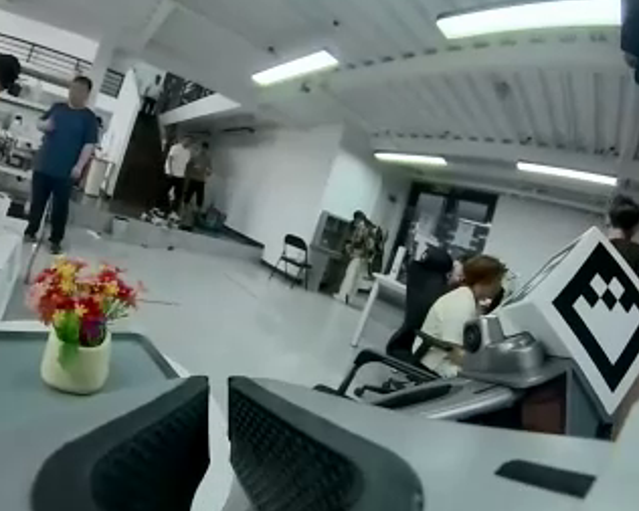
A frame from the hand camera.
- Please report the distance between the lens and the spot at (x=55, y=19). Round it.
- ~2.0m
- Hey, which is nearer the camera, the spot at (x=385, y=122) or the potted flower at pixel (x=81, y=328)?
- The potted flower at pixel (x=81, y=328)
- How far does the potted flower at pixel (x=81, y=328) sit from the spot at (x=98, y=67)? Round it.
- ~4.1m
